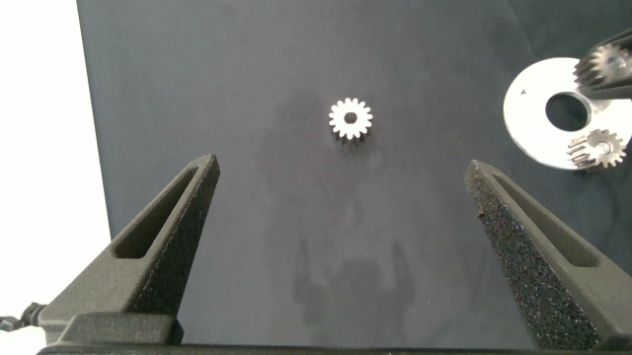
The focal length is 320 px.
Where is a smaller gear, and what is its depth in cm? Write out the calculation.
Position in the image: (595, 149)
Endpoints: (595, 130), (598, 166)
Apparent span = sqrt((598 - 595)**2 + (166 - 130)**2) = 36 px
Real span ~ 4.1 cm
Depth = focal length * real span / apparent span = 320 * 4.1 / 36 = 36.4 cm
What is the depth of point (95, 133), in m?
0.444
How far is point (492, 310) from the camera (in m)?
0.347
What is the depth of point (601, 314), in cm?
6.6
